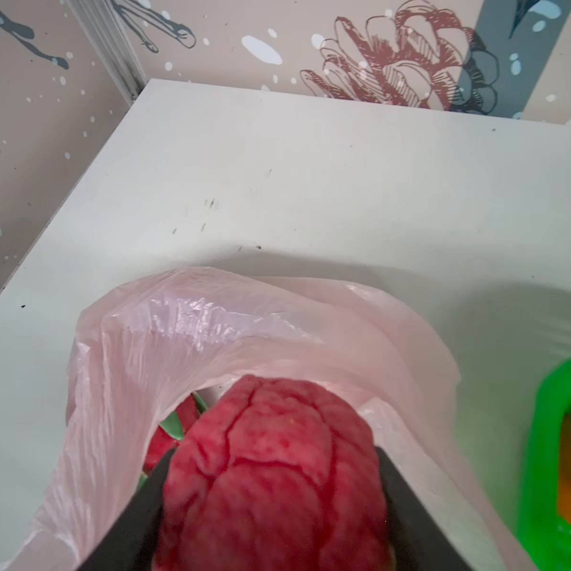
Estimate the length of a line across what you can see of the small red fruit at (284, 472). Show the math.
Actual size ≈ 4.8 cm
Edges: (169, 472), (379, 472)
Size in pixels = 379 − 169 = 210 px
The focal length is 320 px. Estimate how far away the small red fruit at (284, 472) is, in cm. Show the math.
Distance = focal length × actual size / size in pixels = 320 × 4.8 / 210 = 7.3 cm
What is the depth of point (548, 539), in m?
0.177
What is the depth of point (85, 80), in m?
0.547
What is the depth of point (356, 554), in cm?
6.3
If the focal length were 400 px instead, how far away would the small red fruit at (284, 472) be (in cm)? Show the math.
Distance = focal length × actual size / size in pixels = 400 × 4.8 / 210 = 9.1 cm
